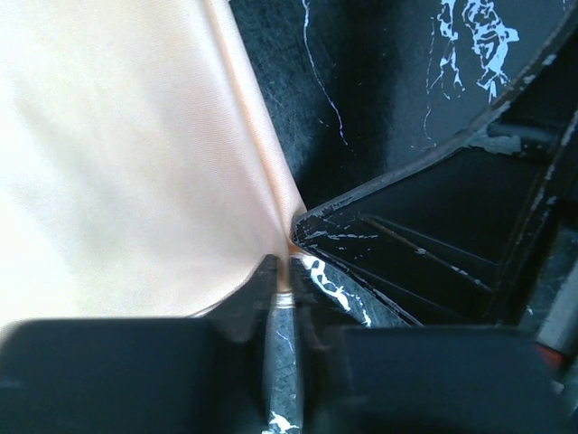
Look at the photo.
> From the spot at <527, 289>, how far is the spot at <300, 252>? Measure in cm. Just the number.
9.0
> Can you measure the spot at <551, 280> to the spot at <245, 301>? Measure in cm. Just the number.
7.2
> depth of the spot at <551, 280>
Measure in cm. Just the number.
7.7
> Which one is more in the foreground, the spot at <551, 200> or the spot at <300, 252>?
spot at <551, 200>
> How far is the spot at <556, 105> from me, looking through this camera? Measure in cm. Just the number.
7.5
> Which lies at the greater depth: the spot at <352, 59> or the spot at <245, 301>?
spot at <352, 59>
